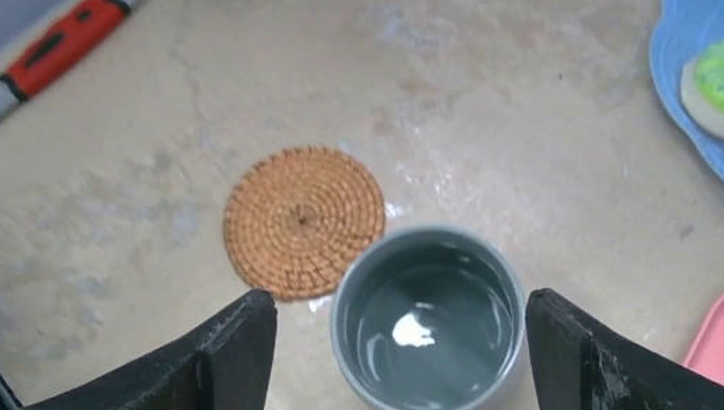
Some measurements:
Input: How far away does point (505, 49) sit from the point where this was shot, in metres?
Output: 0.438 m
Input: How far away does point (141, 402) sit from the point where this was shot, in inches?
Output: 3.2 in
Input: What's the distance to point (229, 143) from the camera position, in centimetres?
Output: 44.3 cm
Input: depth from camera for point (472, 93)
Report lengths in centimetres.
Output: 42.8 cm
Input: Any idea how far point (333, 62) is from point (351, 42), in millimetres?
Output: 21 mm
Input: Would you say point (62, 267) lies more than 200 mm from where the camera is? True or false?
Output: true
